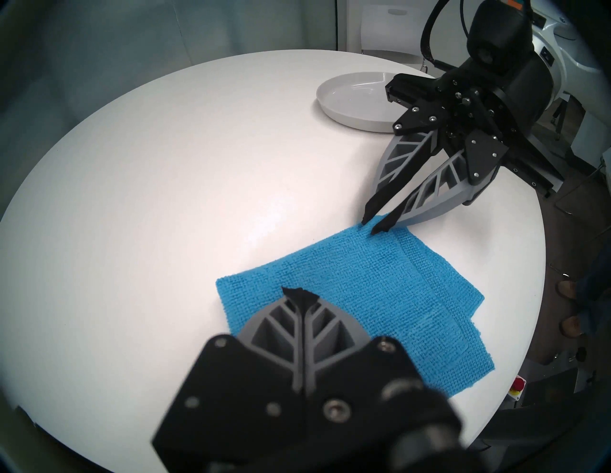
<question>What's the distance from my viewpoint to the spot at 345,273? Answer in a sentence.</question>
<answer>It's 0.157m away.</answer>
<question>closer to camera: the blue napkin near 346,298 or the plate near 350,98? Answer in a sentence.</question>
<answer>The blue napkin sits closer.</answer>
<question>depth from camera for the spot at 192,275
Tell me briefly.</question>
<answer>Somewhere near 0.177m.</answer>
